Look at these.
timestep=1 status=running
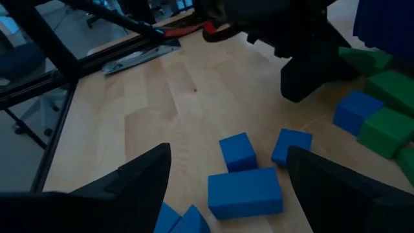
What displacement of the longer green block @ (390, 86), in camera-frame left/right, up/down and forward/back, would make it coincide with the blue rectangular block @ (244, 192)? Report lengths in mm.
154 mm left / 93 mm down / 38 mm back
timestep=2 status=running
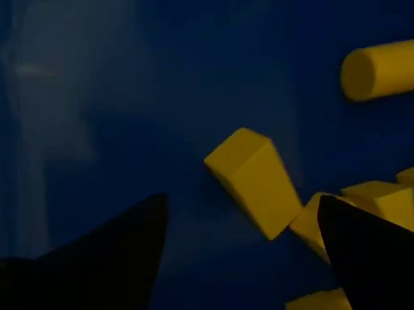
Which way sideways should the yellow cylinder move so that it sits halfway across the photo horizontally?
left
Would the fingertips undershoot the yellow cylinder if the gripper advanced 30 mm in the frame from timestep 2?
yes
